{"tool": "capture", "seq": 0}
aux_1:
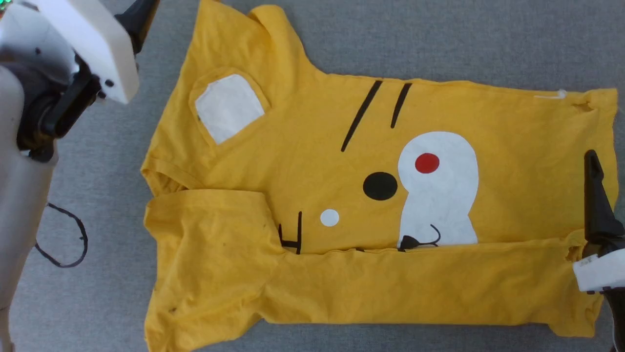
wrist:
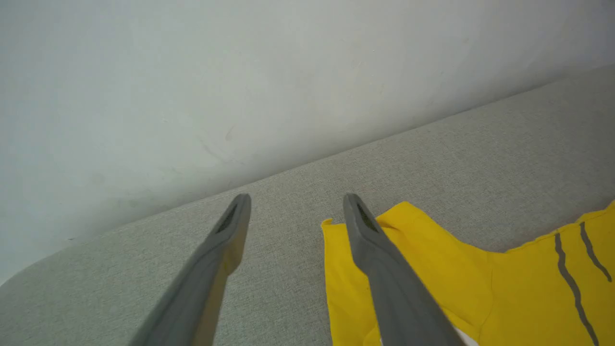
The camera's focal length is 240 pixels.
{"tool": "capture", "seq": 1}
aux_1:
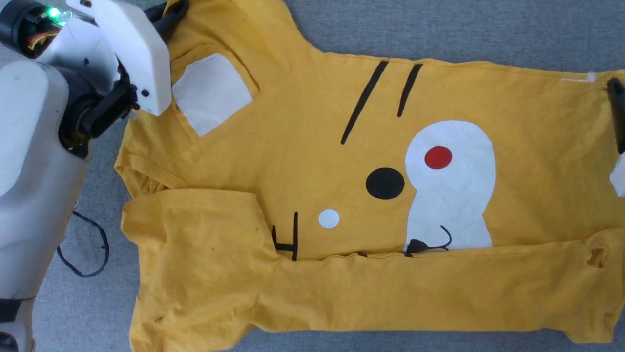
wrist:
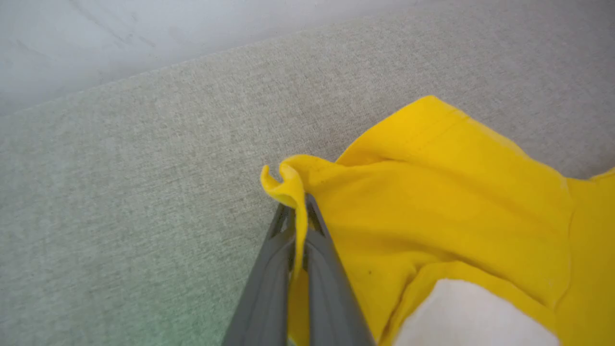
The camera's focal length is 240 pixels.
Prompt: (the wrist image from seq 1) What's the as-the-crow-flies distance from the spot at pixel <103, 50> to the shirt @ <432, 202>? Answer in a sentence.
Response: The Euclidean distance from the spot at pixel <103, 50> to the shirt @ <432, 202> measures 292 millimetres.

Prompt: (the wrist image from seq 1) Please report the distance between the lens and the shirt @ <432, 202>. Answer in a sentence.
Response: The camera is separated from the shirt @ <432, 202> by 108 millimetres.

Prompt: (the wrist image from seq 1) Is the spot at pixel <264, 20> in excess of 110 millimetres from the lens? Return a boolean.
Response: true

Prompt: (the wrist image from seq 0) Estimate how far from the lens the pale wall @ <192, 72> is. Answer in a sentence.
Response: The distance between the lens and the pale wall @ <192, 72> is 234 millimetres.

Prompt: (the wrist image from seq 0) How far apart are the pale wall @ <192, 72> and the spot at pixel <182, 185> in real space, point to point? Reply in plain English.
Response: Straight-line distance, the pale wall @ <192, 72> to the spot at pixel <182, 185>: 199 millimetres.

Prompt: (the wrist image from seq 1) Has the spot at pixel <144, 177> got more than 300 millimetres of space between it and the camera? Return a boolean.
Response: false

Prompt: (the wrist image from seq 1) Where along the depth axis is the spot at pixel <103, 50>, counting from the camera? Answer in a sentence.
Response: From the lens, the spot at pixel <103, 50> is about 210 millimetres away.

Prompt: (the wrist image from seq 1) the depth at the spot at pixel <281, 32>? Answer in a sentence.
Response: The camera is separated from the spot at pixel <281, 32> by 249 millimetres.

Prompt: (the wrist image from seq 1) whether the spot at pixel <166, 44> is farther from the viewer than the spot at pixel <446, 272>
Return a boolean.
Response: true

